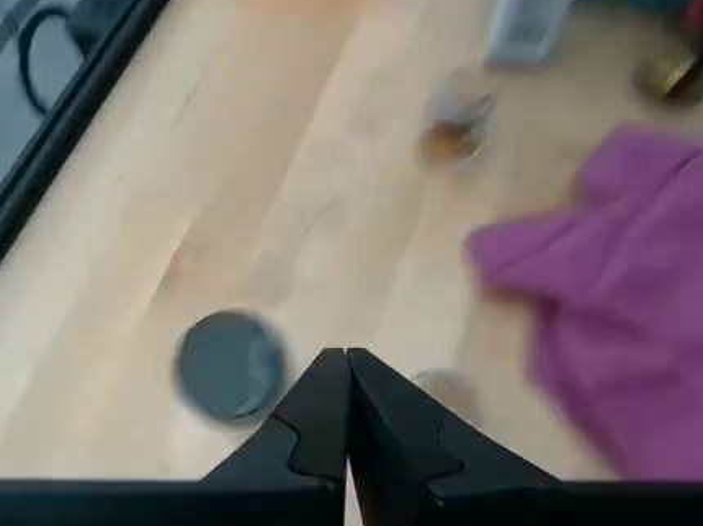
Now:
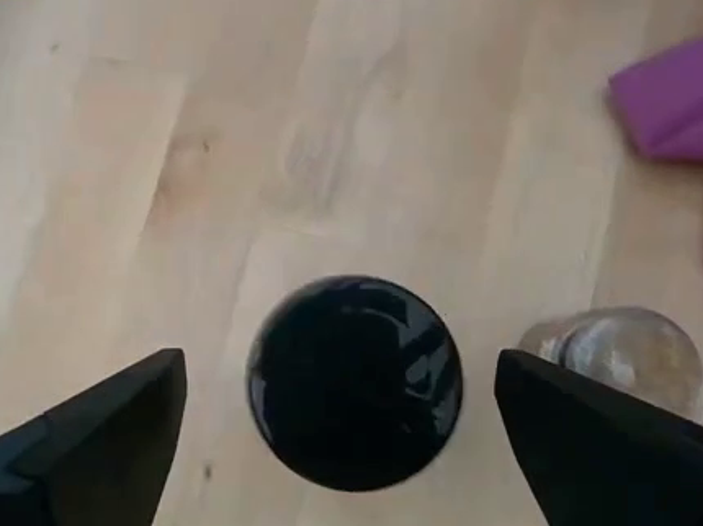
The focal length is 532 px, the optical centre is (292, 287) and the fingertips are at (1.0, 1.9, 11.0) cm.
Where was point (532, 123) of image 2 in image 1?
[418, 257]
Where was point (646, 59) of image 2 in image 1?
[491, 223]
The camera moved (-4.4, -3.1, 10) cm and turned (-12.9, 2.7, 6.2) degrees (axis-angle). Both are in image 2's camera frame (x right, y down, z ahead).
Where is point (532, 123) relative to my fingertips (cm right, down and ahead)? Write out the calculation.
Match in image 1: (418, 257)
Lens distortion: small
With the camera's turn undone = (418, 257) rotated by (12.9, -2.7, -6.2) degrees = (386, 122)
Parallax in x = 386 - 532 = -146 px
Pixels from centre = 386 - 292 = 94 px
Depth = (focal length × move right - pixels from centre × move ahead) / parallax = (532 × (-4.4) - 94 × 10) / (-146) = (-2340.8 - 940) / (-146) = -3280.8 / (-146) = 22.5 cm
Right of the camera ≈ 10.3 cm
Down from the camera ≈ -7.0 cm
Offset = (right, down, depth) - fingertips = (10.3, -7.0, 22.5) - (1.0, 1.9, 11.0) = (9.3, -8.9, 11.5) cm
Between the fingers? no
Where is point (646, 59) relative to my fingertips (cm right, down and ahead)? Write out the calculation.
Match in image 1: (491, 223)
Lens distortion: small
With the camera's turn undone = (491, 223) rotated by (12.9, -2.7, -6.2) degrees = (459, 77)
Parallax in x = 459 - 646 = -187 px
Pixels from centre = 459 - 292 = 167 px
Depth = (focal length × move right - pixels from centre × move ahead) / parallax = (532 × (-4.4) - 167 × 10) / (-187) = (-2340.8 - 1670) / (-187) = -4010.8 / (-187) = 21.4 cm
Right of the camera ≈ 14.5 cm
Down from the camera ≈ -9.3 cm
Offset = (right, down, depth) - fingertips = (14.5, -9.3, 21.4) - (1.0, 1.9, 11.0) = (13.5, -11.2, 10.4) cm
Between the fingers? no
